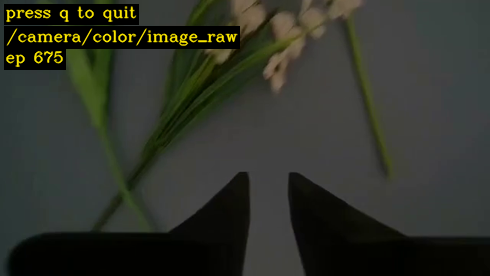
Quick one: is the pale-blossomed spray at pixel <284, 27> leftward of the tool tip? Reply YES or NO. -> NO.
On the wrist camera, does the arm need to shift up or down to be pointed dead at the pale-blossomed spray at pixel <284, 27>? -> Up.
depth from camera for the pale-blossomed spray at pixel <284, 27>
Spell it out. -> Eighteen centimetres.
